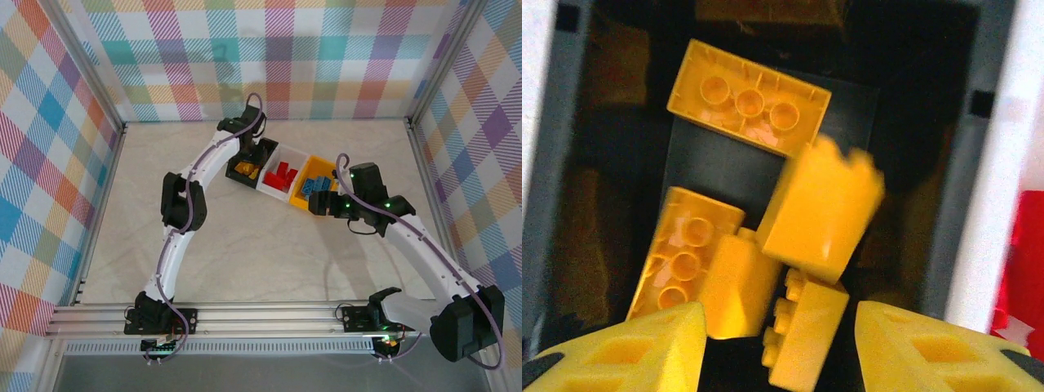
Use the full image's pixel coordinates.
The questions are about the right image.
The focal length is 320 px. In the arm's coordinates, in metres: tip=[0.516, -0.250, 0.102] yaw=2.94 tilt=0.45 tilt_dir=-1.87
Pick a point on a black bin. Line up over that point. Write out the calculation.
Black bin: pixel (718, 167)
Where the gripper would land: (775, 278)
Gap right in the picture ≈ -0.027 m
Gap up in the picture ≈ 0.050 m
Picture right, in the arm's axes = (cos(yaw), sin(yaw)) = (cos(2.94), sin(2.94)) = (-0.980, 0.200)
Picture up, in the arm's axes = (-sin(yaw), cos(yaw)) = (-0.200, -0.980)
Move = gap right · picture right + gap up · picture up = -0.027 · (-0.980, 0.200) + 0.050 · (-0.200, -0.980) = (0.016, -0.054) m
Goal = tip + move = (0.516, -0.250) + (0.016, -0.054) = (0.532, -0.304) m
Distance to move = √(0.016² + (-0.054)²) = 0.056 m
Lined up before moving (within 0.02 m)? 0.056 ≥ 0.02, so no
